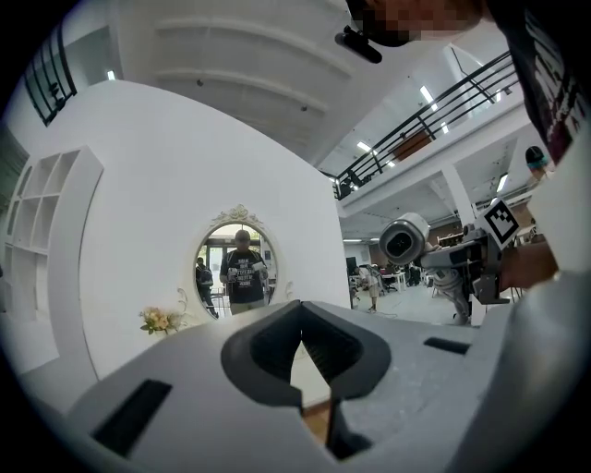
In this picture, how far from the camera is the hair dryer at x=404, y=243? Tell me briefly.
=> About 0.19 m.
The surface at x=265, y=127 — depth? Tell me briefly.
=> I'd say 4.14 m.
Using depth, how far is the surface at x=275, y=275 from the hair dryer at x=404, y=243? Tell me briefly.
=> About 0.72 m.
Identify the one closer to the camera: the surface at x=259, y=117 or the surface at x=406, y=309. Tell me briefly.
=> That's the surface at x=406, y=309.
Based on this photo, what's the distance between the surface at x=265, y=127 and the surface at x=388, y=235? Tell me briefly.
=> 5.58 m
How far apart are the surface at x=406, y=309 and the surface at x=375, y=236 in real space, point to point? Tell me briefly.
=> Estimated: 3.41 m.
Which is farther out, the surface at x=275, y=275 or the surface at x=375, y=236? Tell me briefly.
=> The surface at x=375, y=236 is further.
